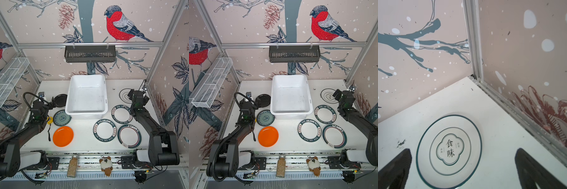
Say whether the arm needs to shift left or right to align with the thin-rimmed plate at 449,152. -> Left
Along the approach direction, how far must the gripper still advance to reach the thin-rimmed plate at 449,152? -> ~132 mm
